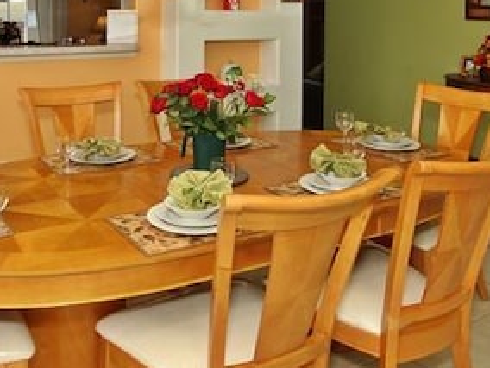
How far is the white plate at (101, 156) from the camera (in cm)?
266.8
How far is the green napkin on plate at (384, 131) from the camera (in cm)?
302.7
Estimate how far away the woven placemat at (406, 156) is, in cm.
287.7
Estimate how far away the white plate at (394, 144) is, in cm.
296.3
